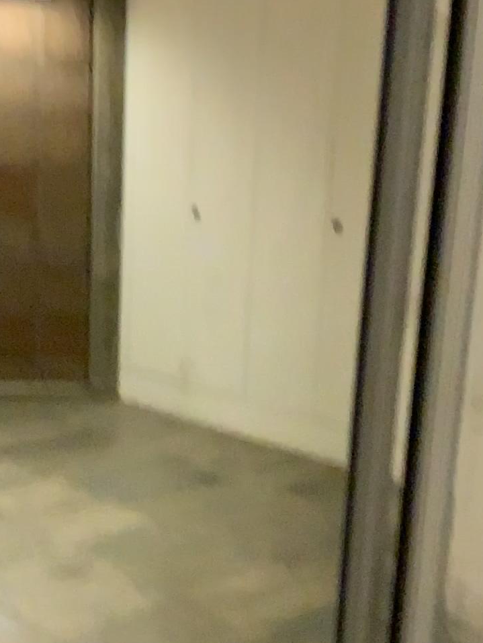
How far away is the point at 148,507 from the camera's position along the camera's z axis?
12.9ft

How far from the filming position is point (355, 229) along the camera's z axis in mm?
4462

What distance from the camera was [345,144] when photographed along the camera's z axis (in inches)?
176

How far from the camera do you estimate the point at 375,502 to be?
2.03m

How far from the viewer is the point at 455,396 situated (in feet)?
6.46

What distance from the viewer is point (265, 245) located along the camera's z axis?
487 cm

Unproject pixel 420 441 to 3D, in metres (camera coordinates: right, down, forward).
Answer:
(0.33, 0.22, 1.98)

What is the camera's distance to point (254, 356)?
196 inches

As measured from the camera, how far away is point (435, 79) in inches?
75.7

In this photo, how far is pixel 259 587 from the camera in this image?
129 inches
